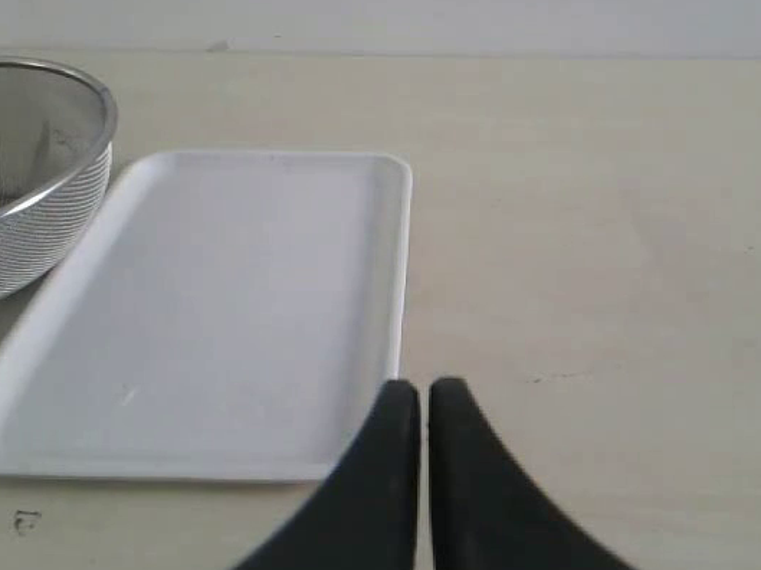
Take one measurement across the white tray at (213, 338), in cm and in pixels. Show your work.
Actual size ≈ 18.9 cm
Opposite edges: (27, 309), (400, 320)
Size in pixels = √((400 - 27)² + (320 - 309)²) = 373 px
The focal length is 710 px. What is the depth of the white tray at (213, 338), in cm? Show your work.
Depth = focal length × actual size / size in pixels = 710 × 18.9 / 373 = 36.0 cm
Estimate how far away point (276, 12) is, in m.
0.637
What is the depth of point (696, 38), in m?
0.632
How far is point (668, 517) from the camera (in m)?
0.282
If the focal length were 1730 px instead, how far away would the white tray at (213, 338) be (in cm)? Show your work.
Depth = focal length × actual size / size in pixels = 1730 × 18.9 / 373 = 87.7 cm
